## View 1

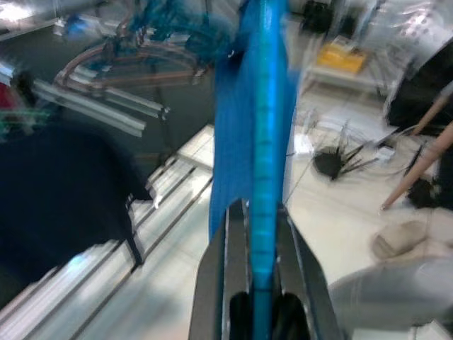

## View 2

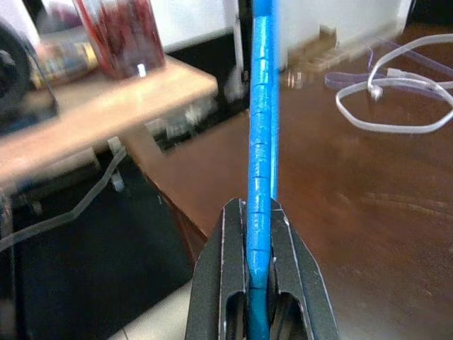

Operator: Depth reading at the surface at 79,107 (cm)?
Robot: Approximately 53.8 cm.
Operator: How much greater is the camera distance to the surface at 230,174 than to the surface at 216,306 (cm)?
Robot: Approximately 30.3 cm.
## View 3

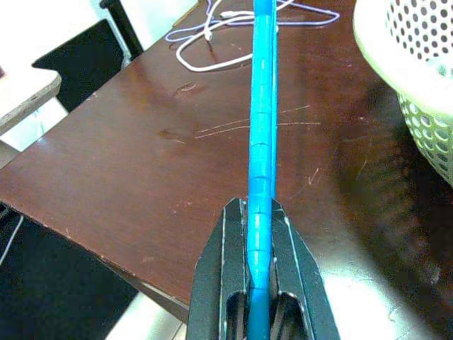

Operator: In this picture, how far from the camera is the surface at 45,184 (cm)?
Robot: Approximately 30.7 cm.
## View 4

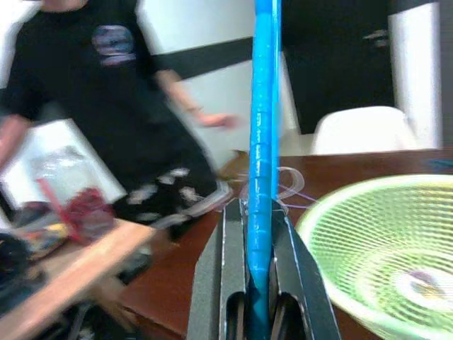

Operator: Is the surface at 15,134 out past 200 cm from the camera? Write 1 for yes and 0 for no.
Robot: 0
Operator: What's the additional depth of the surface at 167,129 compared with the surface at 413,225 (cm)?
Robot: Approximately 58.1 cm.
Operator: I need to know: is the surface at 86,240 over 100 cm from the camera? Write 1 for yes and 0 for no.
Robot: 0
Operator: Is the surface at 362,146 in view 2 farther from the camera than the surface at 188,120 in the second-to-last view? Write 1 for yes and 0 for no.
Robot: 1
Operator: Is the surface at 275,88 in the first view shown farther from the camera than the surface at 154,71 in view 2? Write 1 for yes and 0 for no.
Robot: 0
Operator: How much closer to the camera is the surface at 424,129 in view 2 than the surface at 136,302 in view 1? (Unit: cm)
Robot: 57.0 cm.
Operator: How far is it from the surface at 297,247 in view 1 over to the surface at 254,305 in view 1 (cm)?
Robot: Approximately 1.8 cm.
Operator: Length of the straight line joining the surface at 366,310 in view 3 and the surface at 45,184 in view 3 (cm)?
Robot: Approximately 31.2 cm.
